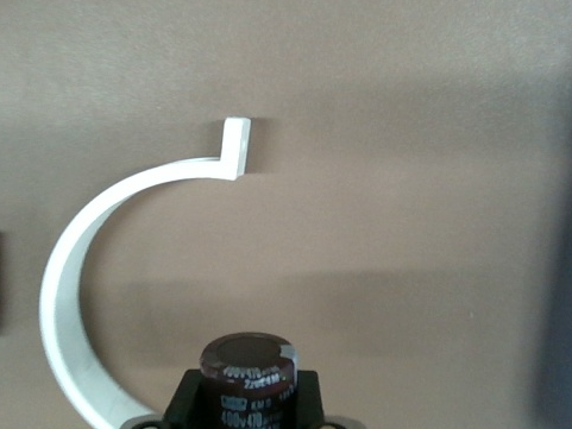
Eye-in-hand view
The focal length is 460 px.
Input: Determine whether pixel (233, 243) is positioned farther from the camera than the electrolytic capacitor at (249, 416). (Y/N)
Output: Y.
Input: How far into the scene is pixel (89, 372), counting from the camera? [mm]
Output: The range from the camera to pixel (89, 372) is 233 mm.
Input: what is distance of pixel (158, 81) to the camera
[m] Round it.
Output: Measured from the camera, pixel (158, 81) is 0.21 m away.
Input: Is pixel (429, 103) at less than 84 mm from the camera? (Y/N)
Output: N.
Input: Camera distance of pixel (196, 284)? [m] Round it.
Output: Along the camera's viewing axis, pixel (196, 284) is 0.23 m out.
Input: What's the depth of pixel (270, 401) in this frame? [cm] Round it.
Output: The z-distance from the camera to pixel (270, 401) is 13 cm.
